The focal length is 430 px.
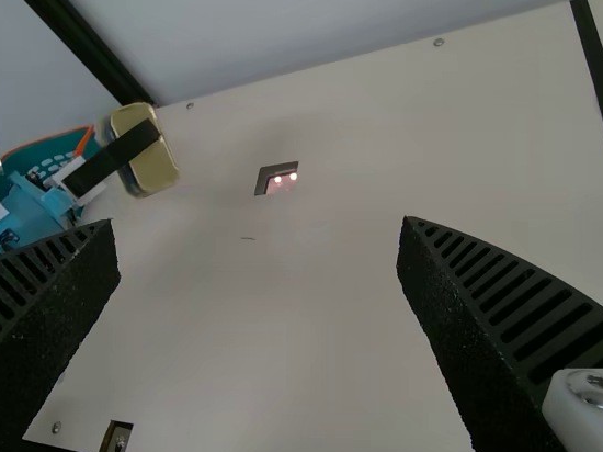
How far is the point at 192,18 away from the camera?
0.71 meters

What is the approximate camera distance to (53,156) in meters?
0.90

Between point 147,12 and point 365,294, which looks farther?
point 147,12

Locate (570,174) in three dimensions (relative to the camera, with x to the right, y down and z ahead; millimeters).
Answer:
(271, -51, 443)

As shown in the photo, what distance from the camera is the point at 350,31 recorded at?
695 millimetres

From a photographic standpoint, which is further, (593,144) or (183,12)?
(183,12)

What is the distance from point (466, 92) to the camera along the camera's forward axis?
21.68 inches

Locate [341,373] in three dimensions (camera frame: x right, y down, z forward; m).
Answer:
(0.040, 0.147, 0.426)

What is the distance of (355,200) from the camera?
0.53 meters

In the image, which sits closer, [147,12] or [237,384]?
[237,384]

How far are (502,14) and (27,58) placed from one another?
33.93 inches

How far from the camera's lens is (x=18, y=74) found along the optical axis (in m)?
0.88

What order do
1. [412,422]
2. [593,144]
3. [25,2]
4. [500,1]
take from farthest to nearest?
1. [25,2]
2. [500,1]
3. [593,144]
4. [412,422]

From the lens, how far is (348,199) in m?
0.54

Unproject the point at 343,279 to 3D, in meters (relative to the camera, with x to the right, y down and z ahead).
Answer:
(0.046, 0.059, 0.480)

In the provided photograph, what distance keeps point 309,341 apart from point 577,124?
367mm

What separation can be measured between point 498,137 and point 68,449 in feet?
2.06

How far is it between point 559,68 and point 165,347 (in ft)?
1.90

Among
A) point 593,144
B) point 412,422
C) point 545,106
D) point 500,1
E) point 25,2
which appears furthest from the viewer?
point 25,2

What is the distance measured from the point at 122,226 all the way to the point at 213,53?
0.35m

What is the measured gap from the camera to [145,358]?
1.734 feet

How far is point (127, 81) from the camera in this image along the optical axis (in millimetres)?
819

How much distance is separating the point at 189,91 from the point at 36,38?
296 millimetres
